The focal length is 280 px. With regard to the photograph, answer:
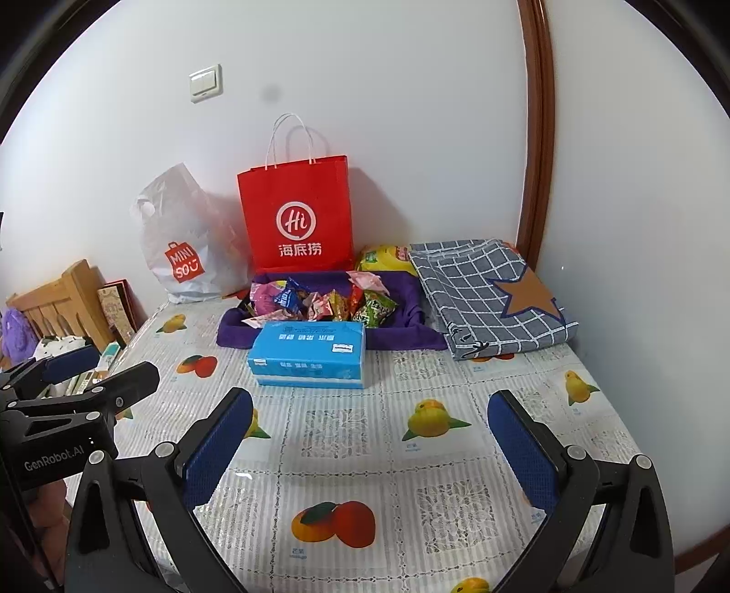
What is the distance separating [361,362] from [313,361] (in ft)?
0.20

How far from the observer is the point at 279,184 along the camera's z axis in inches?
19.55

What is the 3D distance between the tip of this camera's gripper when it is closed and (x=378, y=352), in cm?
30.9

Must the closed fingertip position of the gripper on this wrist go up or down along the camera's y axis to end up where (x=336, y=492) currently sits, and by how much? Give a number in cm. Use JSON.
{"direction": "down", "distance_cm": 15.5}

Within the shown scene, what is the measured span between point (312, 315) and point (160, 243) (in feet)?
1.33

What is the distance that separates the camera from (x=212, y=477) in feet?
0.22

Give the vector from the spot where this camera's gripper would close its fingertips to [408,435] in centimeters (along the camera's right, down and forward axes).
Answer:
(4.3, 11.1, 17.7)

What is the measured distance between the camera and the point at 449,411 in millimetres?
337

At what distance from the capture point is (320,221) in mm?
545

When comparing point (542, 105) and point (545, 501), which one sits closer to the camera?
point (545, 501)

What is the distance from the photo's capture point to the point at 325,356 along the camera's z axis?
0.35 meters

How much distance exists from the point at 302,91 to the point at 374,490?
0.72 m

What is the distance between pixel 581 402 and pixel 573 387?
0.03 meters

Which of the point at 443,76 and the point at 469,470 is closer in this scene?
the point at 469,470

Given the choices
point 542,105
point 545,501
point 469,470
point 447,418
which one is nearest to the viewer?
point 545,501

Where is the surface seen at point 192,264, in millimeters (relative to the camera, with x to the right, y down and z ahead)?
(-397, -102, 531)

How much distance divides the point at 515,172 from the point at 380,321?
1.744 feet

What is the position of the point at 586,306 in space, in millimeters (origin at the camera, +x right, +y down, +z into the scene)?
(474, -9, 487)

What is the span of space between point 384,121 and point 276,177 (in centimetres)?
27.3

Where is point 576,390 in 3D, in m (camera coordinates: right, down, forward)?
(0.313, 0.121, 0.330)

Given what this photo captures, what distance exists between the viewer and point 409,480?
0.26 metres

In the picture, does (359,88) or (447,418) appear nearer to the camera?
(447,418)

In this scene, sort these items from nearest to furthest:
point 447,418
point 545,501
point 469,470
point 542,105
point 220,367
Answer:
1. point 545,501
2. point 469,470
3. point 447,418
4. point 220,367
5. point 542,105

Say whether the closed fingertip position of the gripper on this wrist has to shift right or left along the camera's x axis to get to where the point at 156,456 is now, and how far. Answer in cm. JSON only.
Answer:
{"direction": "left", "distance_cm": 6.4}

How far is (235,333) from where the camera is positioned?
17.18 inches

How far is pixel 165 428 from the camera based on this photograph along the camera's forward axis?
0.969ft

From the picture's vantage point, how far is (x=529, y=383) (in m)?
0.36
